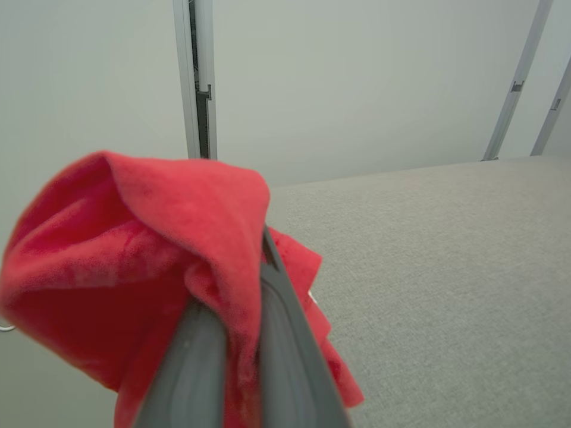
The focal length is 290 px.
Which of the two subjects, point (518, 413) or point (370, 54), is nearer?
point (518, 413)

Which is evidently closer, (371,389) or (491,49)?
(371,389)

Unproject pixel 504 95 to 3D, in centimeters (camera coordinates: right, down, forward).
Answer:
(80.6, -44.0, 115.2)

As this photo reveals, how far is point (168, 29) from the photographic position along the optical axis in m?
0.553

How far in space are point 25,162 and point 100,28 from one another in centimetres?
31.3

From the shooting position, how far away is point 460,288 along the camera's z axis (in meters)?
0.309

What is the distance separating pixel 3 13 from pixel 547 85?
154.7cm

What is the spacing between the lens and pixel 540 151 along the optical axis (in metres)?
1.174

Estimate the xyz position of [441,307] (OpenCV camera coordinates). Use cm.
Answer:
(14.1, 8.5, 28.4)

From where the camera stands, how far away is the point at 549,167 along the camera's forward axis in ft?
2.144

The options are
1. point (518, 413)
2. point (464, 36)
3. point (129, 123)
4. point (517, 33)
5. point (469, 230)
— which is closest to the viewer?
point (518, 413)

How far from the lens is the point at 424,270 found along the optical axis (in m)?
0.330

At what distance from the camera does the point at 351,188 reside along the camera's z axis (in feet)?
1.681

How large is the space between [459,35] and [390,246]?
2.897 feet

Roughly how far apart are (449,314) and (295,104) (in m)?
0.631

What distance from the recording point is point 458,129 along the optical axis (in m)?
1.125

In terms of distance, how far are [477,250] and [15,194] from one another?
82.7cm

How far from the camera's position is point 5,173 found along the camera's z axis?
518 mm

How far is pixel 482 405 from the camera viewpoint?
0.210m

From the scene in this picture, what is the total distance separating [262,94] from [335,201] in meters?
0.396

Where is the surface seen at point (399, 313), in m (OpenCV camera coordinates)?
(0.101, 0.089, 0.275)

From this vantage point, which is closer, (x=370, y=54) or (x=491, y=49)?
(x=370, y=54)

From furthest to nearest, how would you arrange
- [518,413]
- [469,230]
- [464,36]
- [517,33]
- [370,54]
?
[517,33], [464,36], [370,54], [469,230], [518,413]
